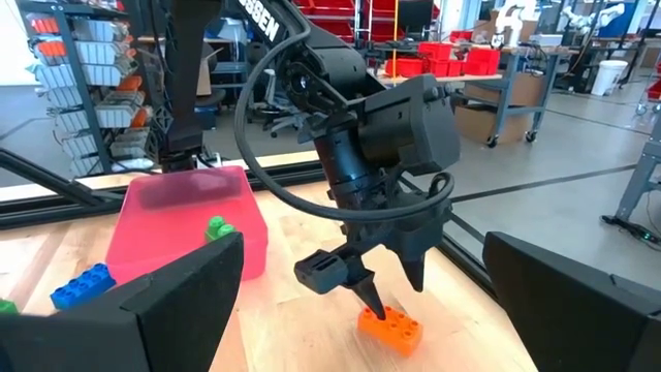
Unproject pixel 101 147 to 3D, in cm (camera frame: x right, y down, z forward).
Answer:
(-165.5, -29.7, 237.2)

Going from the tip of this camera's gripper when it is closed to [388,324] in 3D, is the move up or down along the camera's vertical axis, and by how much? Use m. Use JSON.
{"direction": "down", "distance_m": 0.126}

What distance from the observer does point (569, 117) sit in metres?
4.635

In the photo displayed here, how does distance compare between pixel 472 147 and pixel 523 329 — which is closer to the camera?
pixel 523 329

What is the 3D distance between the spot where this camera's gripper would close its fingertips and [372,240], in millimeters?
202

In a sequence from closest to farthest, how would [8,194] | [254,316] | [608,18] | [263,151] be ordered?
[254,316]
[8,194]
[263,151]
[608,18]

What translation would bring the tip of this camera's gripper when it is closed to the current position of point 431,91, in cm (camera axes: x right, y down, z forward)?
(6.5, -9.3, 14.6)

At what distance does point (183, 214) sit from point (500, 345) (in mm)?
507

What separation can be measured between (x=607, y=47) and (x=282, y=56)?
7.085 m

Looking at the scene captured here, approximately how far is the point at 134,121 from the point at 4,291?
9.045 feet

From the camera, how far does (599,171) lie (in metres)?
2.966

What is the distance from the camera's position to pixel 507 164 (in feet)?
10.036

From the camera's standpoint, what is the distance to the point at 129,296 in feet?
0.208

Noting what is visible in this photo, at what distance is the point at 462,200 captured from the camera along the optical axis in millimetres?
2427

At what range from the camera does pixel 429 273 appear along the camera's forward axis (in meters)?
0.455

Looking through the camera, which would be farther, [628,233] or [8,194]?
[628,233]

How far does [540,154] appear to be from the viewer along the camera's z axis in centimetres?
328.9

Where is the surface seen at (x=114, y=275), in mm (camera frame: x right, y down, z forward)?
(-240, 95, 364)

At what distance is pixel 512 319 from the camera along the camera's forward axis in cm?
9.3

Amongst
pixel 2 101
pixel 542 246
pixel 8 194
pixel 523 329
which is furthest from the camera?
pixel 2 101

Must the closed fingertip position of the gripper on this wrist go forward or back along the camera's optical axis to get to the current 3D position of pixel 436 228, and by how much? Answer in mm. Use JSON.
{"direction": "forward", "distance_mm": 181}

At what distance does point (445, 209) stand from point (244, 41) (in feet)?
12.441

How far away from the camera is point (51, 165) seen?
2625 millimetres

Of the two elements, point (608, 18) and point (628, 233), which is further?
point (608, 18)

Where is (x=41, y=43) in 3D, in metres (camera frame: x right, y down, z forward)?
(-1.796, -0.894, 2.044)

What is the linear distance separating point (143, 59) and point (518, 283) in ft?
12.259

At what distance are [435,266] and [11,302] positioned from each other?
1.695 ft
